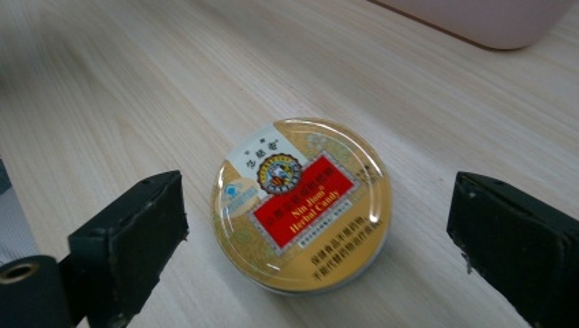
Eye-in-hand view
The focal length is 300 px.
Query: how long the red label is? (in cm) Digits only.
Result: 3.6
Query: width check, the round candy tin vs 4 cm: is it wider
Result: yes
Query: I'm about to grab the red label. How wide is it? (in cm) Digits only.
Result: 1.4
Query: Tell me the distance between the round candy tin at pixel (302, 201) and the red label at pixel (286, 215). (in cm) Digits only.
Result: 0.8
